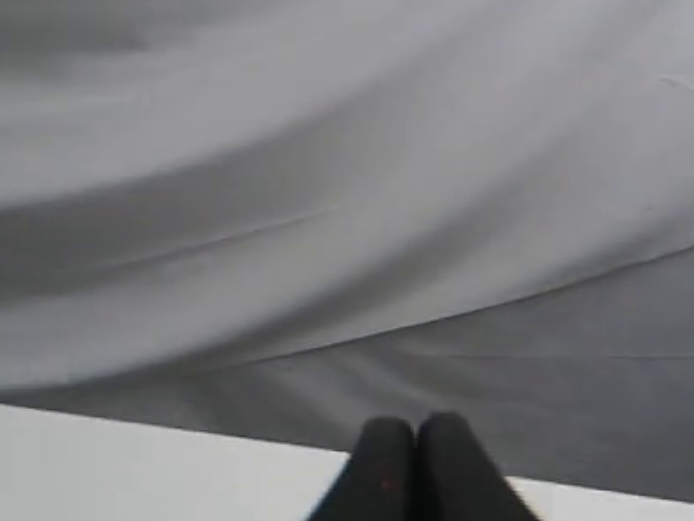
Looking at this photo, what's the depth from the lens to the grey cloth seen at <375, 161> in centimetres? 113.2 cm
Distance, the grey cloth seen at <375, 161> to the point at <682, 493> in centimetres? 70.3 cm
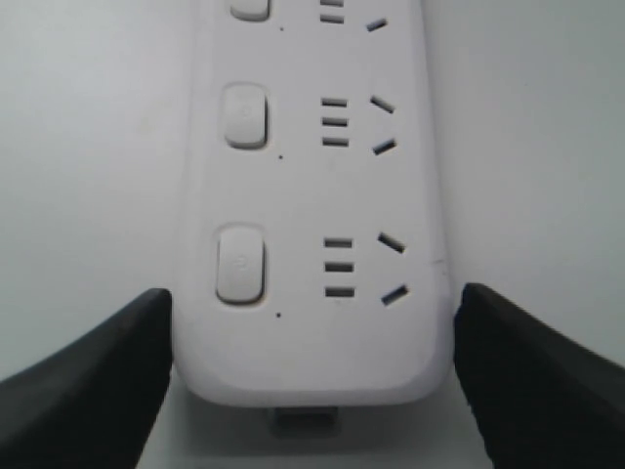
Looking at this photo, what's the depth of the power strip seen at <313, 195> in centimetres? 12.7 cm
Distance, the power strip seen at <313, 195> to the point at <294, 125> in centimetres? 2.1 cm
